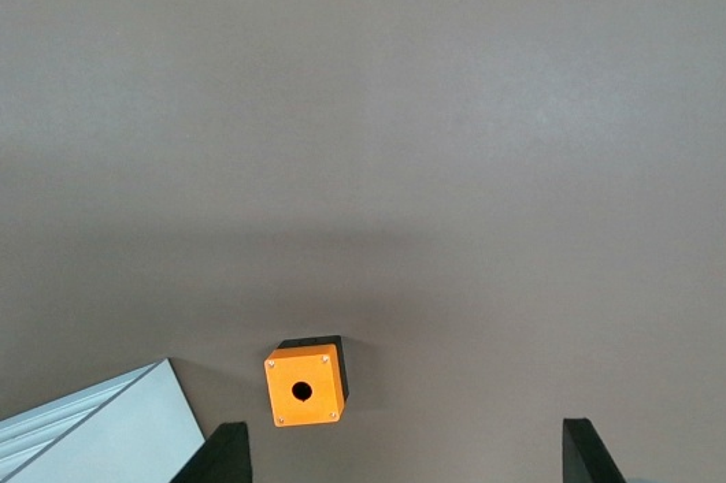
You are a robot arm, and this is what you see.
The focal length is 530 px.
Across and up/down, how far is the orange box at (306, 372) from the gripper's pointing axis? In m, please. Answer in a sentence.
The alignment correction needed for the orange box at (306, 372) in the gripper frame is 0.131m left and 0.134m down.
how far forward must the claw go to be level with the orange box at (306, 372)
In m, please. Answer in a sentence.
The remaining forward travel before the fingers are even with the orange box is 0.391m.
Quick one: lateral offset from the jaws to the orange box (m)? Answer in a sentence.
The sideways correction needed to align the end effector with the orange box is 0.131m left.
